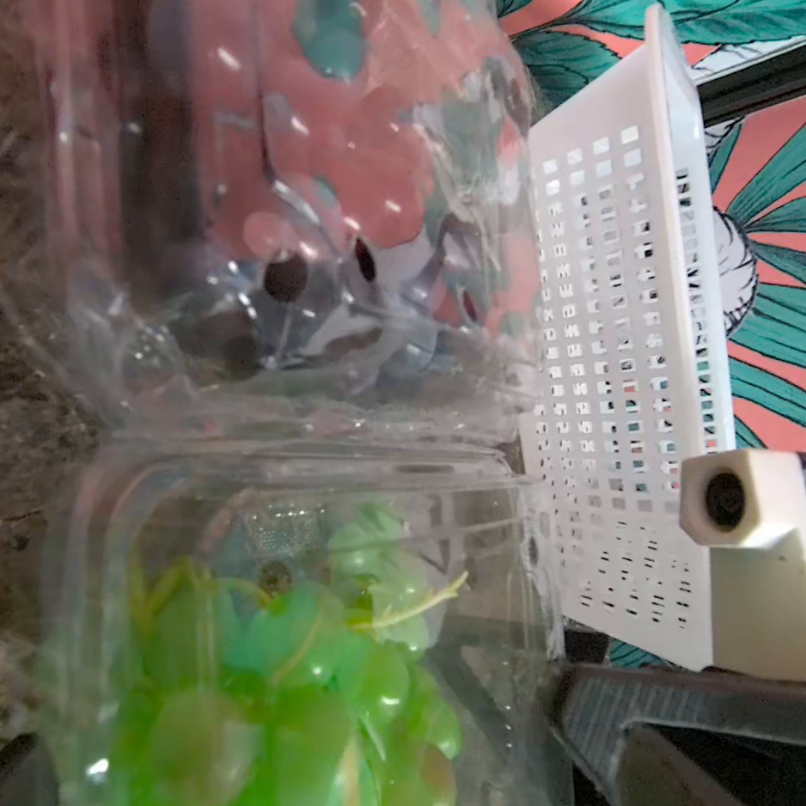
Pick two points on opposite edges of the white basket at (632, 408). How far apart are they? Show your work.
Actual span ~ 29.5 cm
Opposite edges: (628, 56), (628, 641)
Span in pixels = 641 - 56 = 585 px
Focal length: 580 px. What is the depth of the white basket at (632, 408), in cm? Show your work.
Distance = focal length * actual span / span in pixels = 580 * 29.5 / 585 = 29.2 cm
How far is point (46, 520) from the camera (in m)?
0.134
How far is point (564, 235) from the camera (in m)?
0.316
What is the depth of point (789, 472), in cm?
18.5
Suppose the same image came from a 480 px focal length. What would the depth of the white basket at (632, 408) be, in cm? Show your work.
Distance = focal length * actual span / span in pixels = 480 * 29.5 / 585 = 24.2 cm
